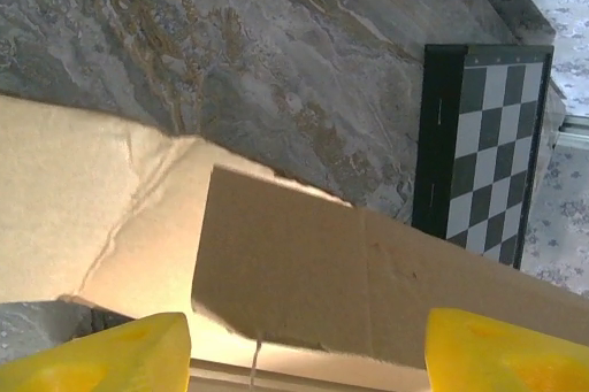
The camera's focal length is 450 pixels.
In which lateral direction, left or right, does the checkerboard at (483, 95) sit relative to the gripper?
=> Right.
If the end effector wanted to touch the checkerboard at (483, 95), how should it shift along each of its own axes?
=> Right: 16.6 cm, then down: 5.0 cm, then forward: 33.6 cm.
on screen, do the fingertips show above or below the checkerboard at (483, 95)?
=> Below.
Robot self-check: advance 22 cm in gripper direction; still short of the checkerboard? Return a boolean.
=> True
